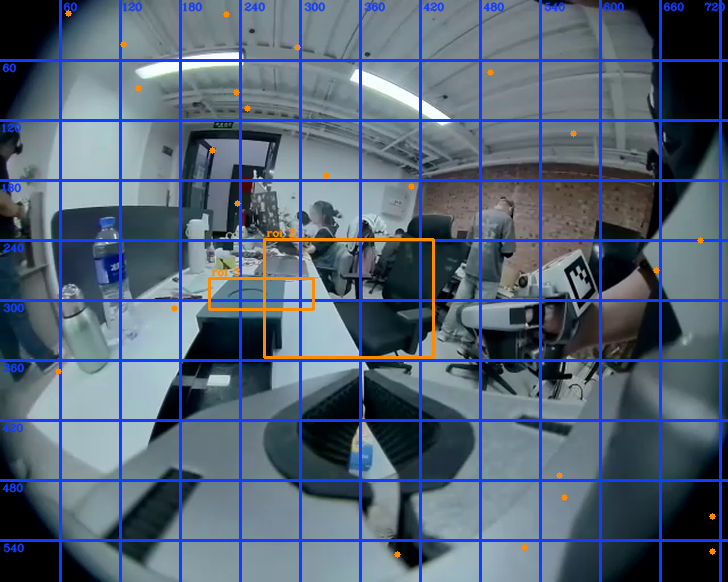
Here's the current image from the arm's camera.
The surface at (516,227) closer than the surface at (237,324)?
no

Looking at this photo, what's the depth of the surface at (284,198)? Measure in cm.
~306 cm

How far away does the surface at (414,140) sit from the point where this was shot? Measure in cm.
~246 cm

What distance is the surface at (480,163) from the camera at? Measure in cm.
~221 cm

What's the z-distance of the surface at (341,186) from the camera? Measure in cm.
~337 cm

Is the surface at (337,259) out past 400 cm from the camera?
no

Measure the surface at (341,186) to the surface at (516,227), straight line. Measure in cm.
~332 cm

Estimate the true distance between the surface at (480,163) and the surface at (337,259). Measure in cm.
~300 cm

